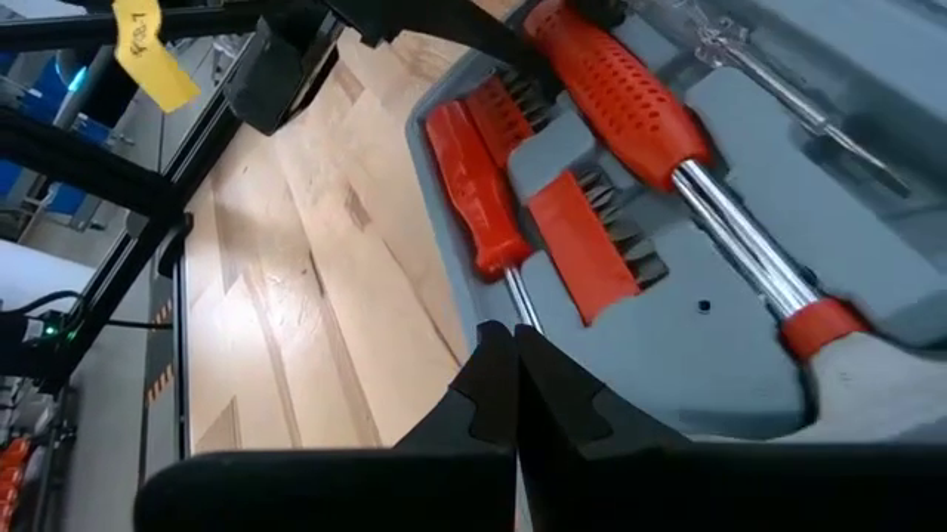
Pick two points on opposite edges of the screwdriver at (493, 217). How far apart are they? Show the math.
Physical size ≈ 1.8 cm
Endpoints: (468, 228), (512, 210)
Size in pixels = √((512 − 468)² + (228 − 210)²) = 48 px
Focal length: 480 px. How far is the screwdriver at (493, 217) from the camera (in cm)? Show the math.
Distance = focal length × physical size ÷ size in pixels = 480 × 1.8 ÷ 48 = 18.0 cm
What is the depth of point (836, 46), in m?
0.123
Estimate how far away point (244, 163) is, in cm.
43.6
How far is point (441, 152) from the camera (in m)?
0.211
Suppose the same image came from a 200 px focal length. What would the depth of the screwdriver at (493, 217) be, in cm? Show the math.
Distance = focal length × physical size ÷ size in pixels = 200 × 1.8 ÷ 48 = 7.5 cm
